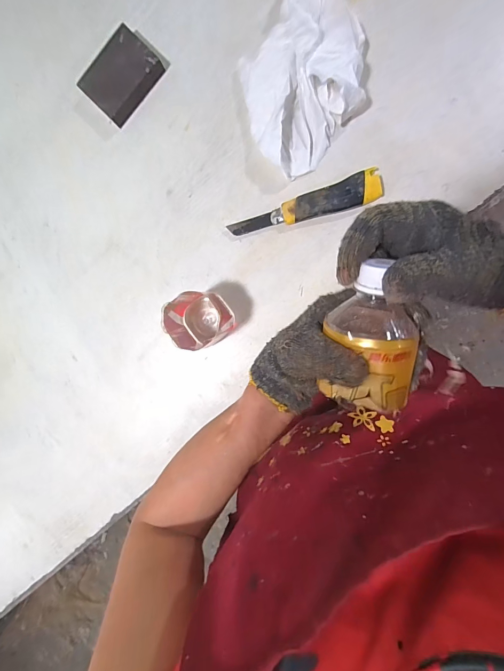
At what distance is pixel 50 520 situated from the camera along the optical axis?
53.3 centimetres

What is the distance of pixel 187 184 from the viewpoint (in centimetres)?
46.6

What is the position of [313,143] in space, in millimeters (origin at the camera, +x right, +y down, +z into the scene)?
(79, -249, 435)

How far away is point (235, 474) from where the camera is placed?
0.310 metres

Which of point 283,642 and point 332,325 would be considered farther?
point 332,325

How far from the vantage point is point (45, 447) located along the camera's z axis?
0.519m

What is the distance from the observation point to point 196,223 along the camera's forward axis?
46.7 cm

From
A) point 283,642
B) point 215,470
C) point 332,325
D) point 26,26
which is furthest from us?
point 26,26

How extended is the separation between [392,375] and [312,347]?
55 millimetres

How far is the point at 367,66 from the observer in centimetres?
42.9

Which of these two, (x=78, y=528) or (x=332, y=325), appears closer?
(x=332, y=325)

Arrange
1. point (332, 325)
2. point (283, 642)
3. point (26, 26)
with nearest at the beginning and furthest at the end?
point (283, 642) < point (332, 325) < point (26, 26)

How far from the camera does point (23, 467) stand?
20.67 inches

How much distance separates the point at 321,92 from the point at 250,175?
129 millimetres

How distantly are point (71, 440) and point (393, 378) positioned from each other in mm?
494

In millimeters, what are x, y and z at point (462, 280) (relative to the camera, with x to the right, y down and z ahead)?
(127, -33, 203)

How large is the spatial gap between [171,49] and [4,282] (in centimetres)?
41.1

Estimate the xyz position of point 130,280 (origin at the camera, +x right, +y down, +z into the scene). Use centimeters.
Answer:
(-17.4, -7.9, 48.2)

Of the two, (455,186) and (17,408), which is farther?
(17,408)

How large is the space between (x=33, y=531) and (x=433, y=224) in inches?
26.93

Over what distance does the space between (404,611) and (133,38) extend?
24.97 inches

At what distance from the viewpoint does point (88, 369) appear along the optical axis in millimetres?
503

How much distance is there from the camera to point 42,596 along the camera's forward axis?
157.4cm
